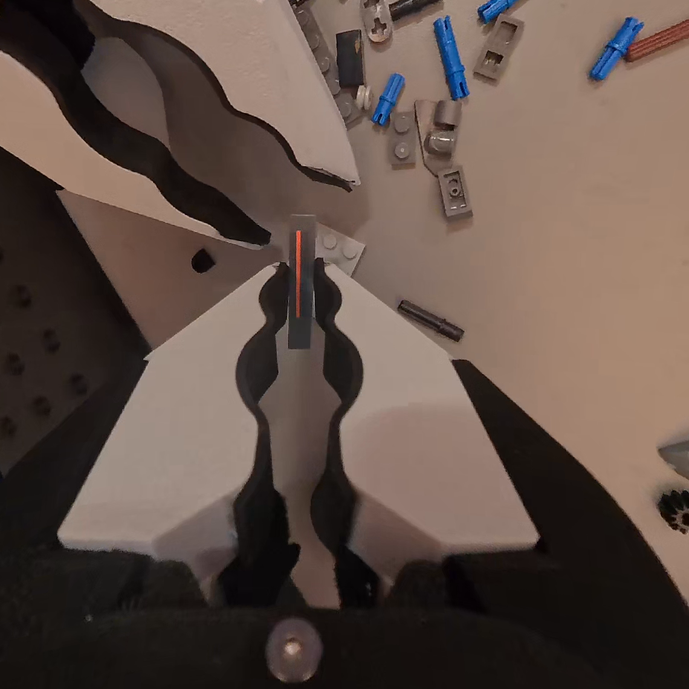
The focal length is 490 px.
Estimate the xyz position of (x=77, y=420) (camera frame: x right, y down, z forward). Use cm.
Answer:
(-4.5, 1.2, 7.8)

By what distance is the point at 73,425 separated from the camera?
0.077 metres

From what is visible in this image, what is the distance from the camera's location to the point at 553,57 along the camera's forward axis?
0.146 metres

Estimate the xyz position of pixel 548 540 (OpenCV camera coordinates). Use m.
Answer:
(0.026, 0.025, 0.069)

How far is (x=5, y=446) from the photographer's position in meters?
0.211

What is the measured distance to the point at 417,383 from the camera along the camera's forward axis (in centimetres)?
9.2

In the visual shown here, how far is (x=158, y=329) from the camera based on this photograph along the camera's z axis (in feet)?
0.662

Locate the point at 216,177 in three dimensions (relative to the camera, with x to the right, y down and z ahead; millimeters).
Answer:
(-50, -64, 177)

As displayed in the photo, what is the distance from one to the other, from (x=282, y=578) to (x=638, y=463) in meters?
0.147

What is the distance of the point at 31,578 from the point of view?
58mm

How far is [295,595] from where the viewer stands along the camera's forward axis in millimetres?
223

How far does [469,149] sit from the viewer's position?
6.23 inches

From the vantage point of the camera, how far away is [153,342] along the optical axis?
0.669 feet

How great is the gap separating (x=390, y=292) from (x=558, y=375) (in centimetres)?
6.3

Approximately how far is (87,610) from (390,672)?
0.112ft
